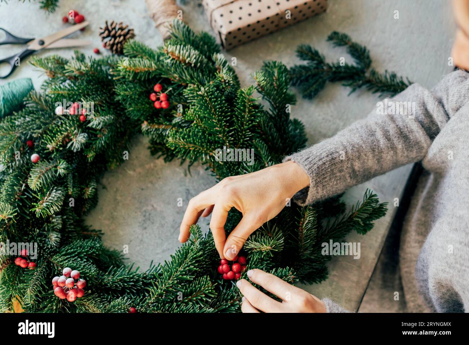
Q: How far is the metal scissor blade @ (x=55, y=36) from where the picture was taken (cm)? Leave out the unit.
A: 82.7
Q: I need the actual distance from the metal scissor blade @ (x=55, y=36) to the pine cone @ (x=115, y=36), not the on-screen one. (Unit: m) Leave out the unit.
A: 0.095
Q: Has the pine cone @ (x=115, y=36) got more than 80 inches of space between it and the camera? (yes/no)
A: No
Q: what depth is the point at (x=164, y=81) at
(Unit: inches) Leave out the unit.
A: 29.6
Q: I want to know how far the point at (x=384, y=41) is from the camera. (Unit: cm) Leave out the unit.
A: 86.6
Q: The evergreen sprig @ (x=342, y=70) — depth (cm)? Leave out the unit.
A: 83.2
